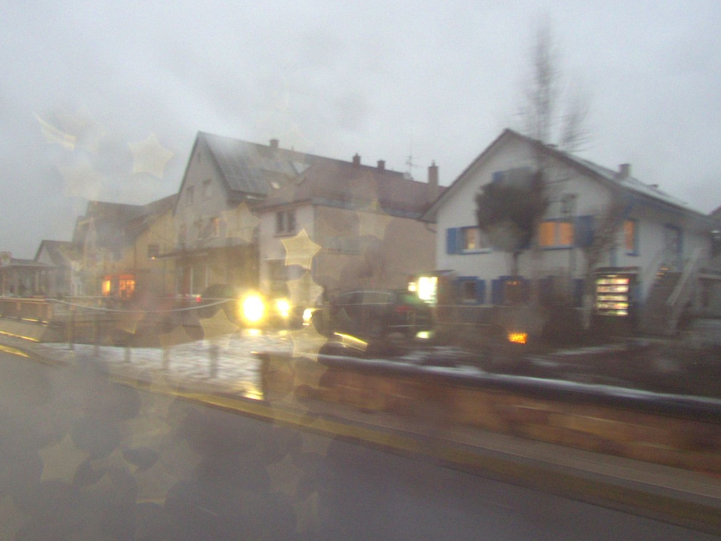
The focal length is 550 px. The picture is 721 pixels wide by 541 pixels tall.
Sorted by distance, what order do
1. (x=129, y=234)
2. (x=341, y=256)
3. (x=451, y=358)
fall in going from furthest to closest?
(x=129, y=234), (x=341, y=256), (x=451, y=358)

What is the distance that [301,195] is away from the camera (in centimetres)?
3199

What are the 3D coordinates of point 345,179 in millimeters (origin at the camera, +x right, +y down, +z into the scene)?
(-956, -5486, 34694)

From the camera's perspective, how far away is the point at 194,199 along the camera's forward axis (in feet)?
135

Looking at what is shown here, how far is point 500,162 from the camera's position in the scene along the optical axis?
23738 millimetres

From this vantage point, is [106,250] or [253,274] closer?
[253,274]

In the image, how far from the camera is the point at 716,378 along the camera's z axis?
15.1 ft

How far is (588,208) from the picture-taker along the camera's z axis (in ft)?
68.8

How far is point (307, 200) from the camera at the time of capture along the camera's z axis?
3097 centimetres

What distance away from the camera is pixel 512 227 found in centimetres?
2075

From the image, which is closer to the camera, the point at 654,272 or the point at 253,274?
the point at 654,272

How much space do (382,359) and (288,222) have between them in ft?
88.4

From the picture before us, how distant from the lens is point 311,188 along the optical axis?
3209 centimetres

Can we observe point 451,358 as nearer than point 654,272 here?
Yes

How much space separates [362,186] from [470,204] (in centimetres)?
1172

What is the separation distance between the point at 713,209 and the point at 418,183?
17908 mm

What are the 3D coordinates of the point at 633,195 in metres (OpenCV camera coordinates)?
(9.50, -2.51, 19.85)

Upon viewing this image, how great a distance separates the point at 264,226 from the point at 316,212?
5020mm

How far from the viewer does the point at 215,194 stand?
3823 centimetres

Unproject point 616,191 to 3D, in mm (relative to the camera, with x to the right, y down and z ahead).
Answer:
(8973, -2690, 19980)

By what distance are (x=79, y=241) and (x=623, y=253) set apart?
69400 millimetres

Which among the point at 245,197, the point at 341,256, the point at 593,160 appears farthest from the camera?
the point at 245,197

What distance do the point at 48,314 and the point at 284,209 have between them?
65.4 feet
